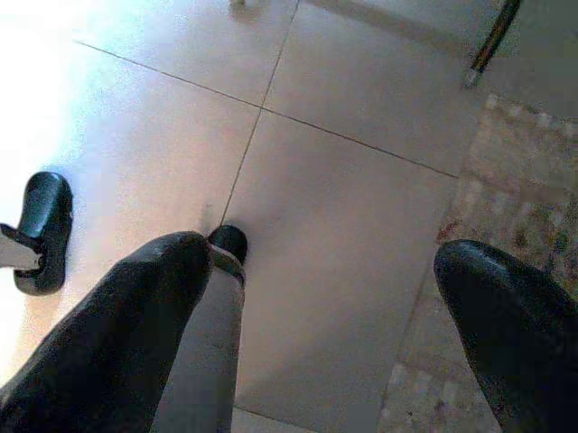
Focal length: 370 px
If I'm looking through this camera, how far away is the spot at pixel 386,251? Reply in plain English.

The depth of the spot at pixel 386,251 is 60.8 cm.

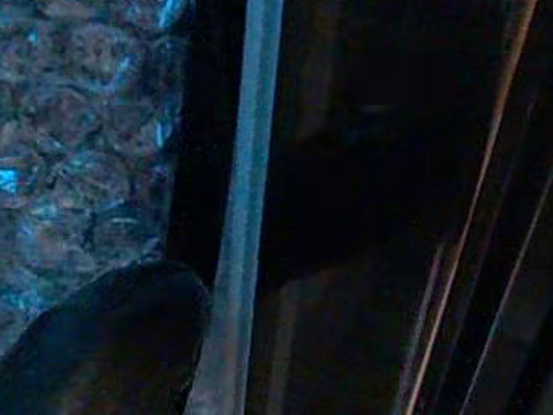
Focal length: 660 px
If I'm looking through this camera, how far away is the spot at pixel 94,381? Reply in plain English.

The depth of the spot at pixel 94,381 is 6.6 cm.

